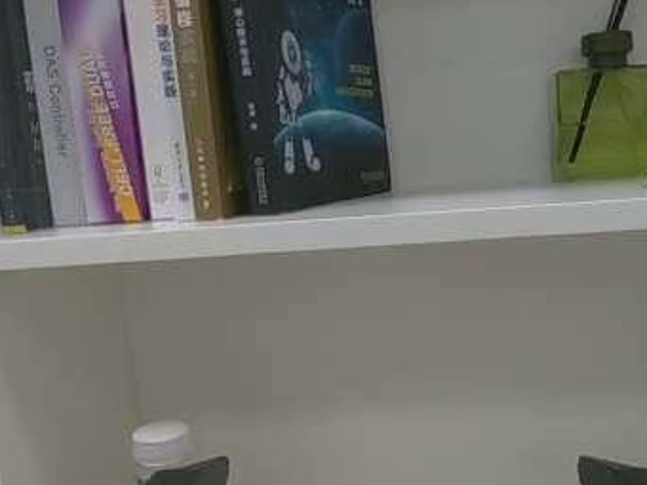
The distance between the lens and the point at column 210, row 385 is 72 cm.
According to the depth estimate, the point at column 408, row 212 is 44 cm from the camera.
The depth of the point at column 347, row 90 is 59 cm.
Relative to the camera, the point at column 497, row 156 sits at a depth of 66 cm.
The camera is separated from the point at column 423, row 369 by 69 cm.
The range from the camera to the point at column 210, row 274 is 70 cm.
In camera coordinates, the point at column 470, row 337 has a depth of 68 cm.
